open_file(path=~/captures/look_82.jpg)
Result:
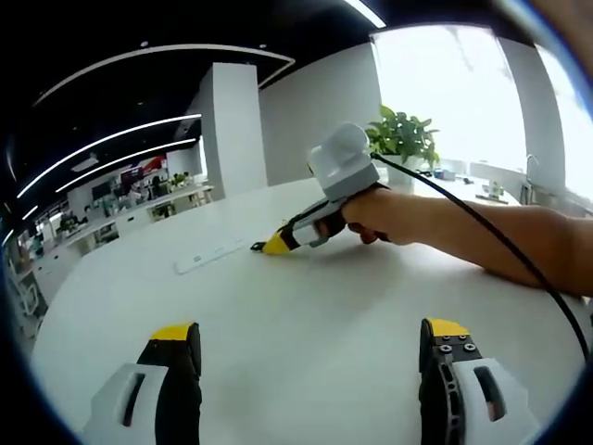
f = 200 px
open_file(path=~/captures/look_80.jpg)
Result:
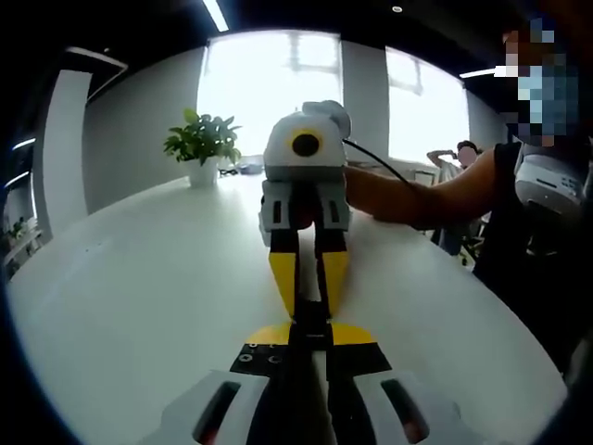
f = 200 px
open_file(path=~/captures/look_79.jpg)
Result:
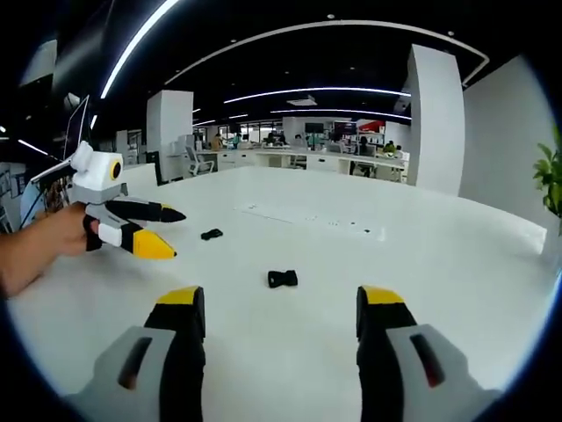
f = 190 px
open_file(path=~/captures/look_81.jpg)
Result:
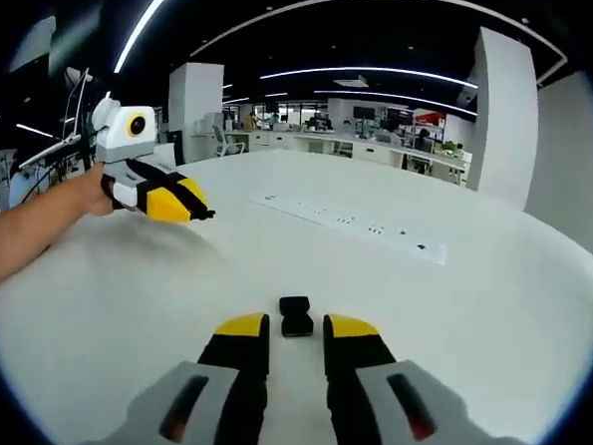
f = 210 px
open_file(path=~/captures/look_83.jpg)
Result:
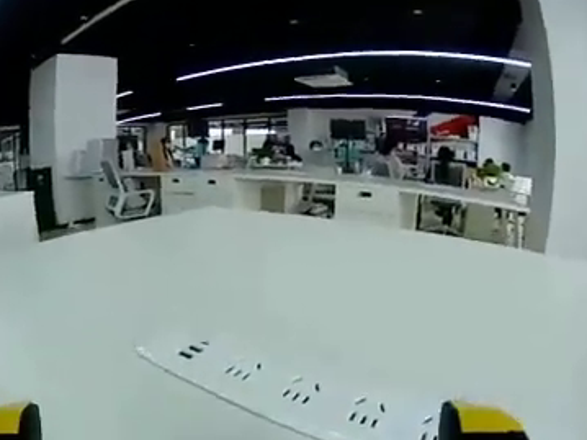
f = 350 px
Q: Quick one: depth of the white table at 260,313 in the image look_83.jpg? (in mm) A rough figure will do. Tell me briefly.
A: 304 millimetres.
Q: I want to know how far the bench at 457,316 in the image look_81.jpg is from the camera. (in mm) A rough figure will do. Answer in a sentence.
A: I'd estimate 119 millimetres.
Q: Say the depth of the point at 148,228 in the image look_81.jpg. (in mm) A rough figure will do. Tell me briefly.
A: Estimated at 230 millimetres.
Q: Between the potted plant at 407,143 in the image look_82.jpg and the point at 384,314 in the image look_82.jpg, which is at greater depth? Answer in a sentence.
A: The farther one is the potted plant at 407,143 in the image look_82.jpg.
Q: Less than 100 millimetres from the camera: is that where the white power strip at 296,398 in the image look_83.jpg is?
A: No
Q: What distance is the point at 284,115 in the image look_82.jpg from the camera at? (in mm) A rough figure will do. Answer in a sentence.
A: It's about 2679 millimetres away.
